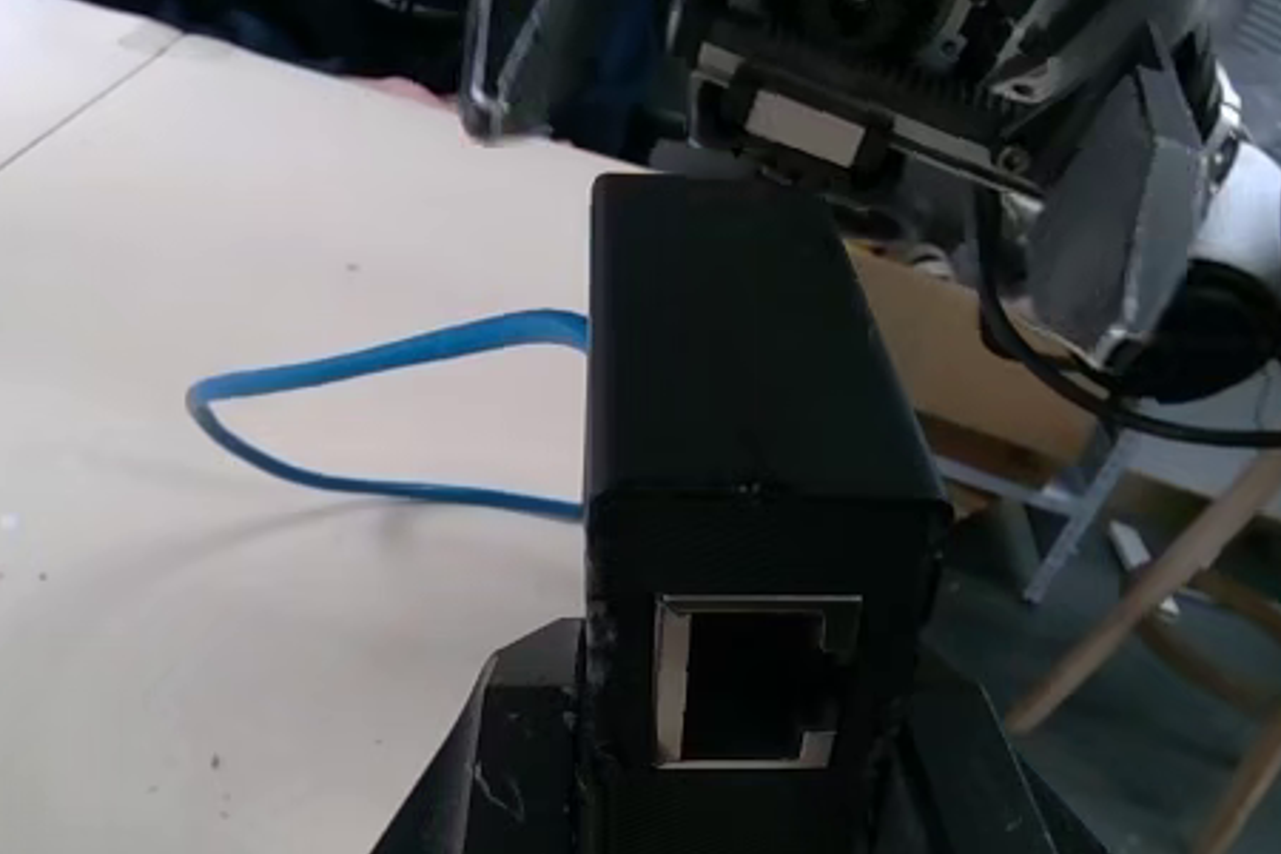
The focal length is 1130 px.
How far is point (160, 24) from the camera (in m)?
0.747
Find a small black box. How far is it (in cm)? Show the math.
Location: (770, 513)
Opposite edges: (588, 613), (924, 622)
Apparent span = √((924 - 588)² + (622 - 613)²) = 336 px
True span ≈ 2.1 cm
Depth = focal length × true span / apparent span = 1130 × 2.1 / 336 = 7.1 cm
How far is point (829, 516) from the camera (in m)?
0.066
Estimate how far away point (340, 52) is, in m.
0.833
